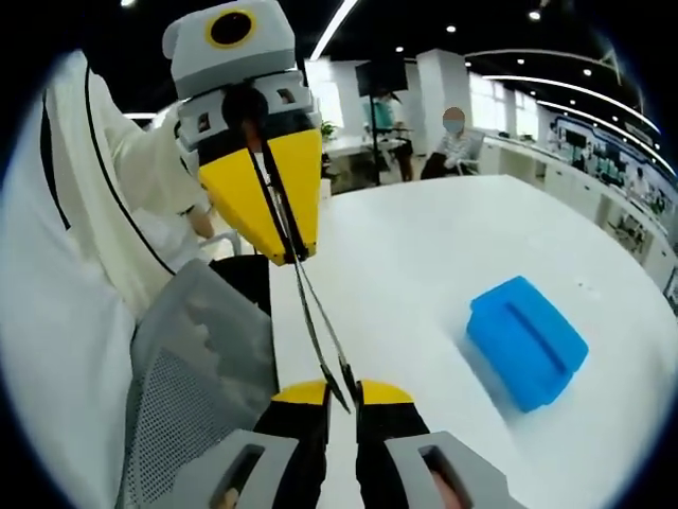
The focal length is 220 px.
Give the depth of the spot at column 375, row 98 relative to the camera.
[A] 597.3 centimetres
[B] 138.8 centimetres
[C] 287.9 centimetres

[B] 138.8 centimetres

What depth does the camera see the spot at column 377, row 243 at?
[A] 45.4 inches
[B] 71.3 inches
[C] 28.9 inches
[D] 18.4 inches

[D] 18.4 inches

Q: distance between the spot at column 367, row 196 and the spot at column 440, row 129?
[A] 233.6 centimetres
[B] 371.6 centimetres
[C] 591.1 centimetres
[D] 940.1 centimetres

[B] 371.6 centimetres

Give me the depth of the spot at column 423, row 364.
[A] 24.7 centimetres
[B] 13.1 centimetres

[A] 24.7 centimetres

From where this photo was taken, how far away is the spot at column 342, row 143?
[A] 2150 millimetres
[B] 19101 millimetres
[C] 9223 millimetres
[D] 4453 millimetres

[A] 2150 millimetres

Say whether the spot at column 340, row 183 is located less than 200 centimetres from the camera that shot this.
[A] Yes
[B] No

[B] No

